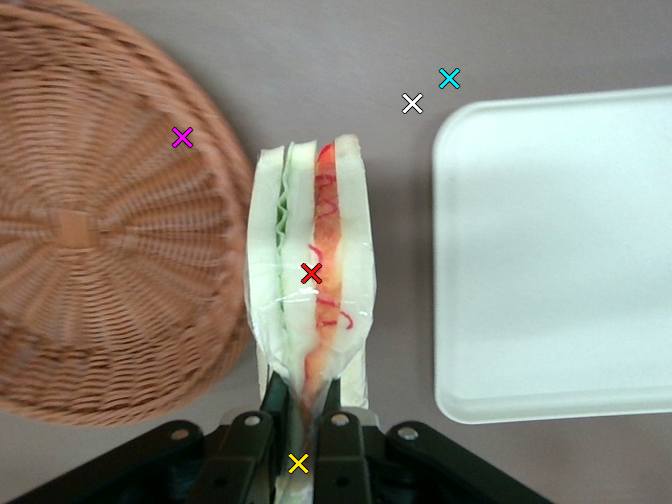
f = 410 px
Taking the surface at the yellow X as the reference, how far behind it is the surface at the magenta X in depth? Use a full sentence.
Behind the surface at the yellow X, at a greater camera distance, sits the surface at the magenta X, by 0.152 meters.
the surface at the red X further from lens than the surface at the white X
nope
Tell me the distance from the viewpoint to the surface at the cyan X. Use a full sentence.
The photo places the surface at the cyan X at a depth of 0.281 meters.
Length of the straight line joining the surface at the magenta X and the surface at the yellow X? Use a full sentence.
The 3D distance between the surface at the magenta X and the surface at the yellow X comes to 0.231 meters.
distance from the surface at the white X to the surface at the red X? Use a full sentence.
The surface at the red X lies at a distance from the surface at the white X of about 0.191 meters.
